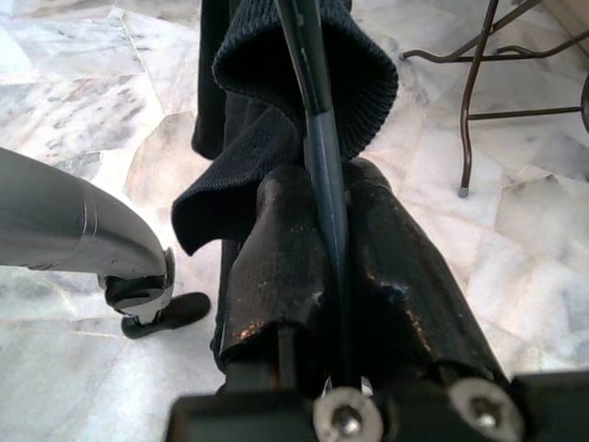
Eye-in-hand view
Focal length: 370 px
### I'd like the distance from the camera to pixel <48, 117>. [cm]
about 96.7 cm

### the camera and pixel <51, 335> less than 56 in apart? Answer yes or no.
yes

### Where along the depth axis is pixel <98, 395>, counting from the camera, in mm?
about 688 mm

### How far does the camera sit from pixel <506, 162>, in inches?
about 44.9 in

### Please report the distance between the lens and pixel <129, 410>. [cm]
about 67.8 cm

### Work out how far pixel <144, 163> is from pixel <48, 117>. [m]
about 0.306 m

